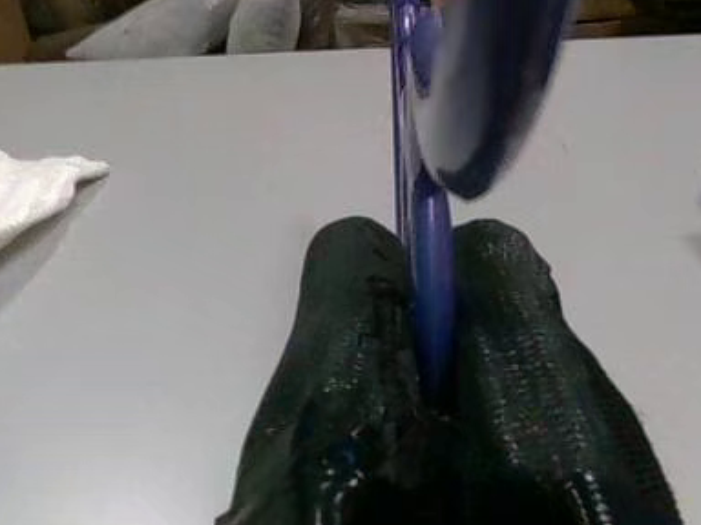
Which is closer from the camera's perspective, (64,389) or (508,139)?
(508,139)

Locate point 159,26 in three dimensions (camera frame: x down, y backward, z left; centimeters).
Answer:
(-43.0, -131.9, 35.0)

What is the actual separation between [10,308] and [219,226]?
4.83 inches

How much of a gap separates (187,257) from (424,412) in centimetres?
37.2

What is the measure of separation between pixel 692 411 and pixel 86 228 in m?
0.350

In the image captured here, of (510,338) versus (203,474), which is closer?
(510,338)

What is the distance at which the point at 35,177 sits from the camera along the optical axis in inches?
19.81

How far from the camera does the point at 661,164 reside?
1.592ft

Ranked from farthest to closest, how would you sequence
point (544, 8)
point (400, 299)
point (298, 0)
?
point (298, 0), point (400, 299), point (544, 8)

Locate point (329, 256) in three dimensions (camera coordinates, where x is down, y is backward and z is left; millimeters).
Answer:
(-1, -84, 3)

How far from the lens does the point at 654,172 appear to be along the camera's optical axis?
478 mm

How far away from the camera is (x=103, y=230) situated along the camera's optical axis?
45.6 centimetres

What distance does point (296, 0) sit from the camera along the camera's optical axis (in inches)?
50.29

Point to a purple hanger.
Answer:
(406,73)

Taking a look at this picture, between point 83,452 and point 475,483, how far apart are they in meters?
0.274

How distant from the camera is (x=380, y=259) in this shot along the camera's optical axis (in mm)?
83

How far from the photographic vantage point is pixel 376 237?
0.285ft

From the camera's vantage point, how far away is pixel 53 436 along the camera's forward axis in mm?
313
